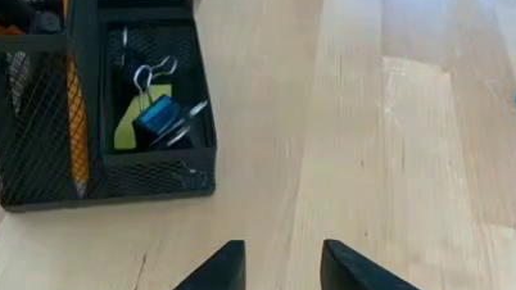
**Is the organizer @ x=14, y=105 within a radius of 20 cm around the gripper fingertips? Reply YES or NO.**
YES.

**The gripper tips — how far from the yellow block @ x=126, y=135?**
Roughly 125 mm.

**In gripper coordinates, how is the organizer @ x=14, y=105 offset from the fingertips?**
Left 93 mm, then up 31 mm, then forward 60 mm.

